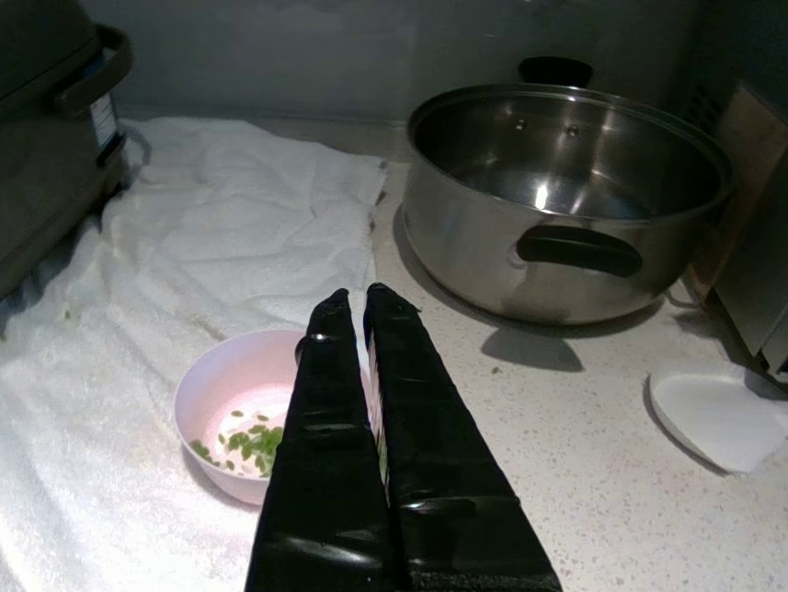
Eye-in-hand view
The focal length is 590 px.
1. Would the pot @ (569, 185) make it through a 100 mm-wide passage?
no
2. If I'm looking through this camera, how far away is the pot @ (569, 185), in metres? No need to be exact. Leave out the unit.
0.56
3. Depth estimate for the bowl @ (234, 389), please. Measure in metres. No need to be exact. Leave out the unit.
0.39
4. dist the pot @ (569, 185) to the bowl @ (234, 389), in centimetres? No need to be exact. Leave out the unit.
39
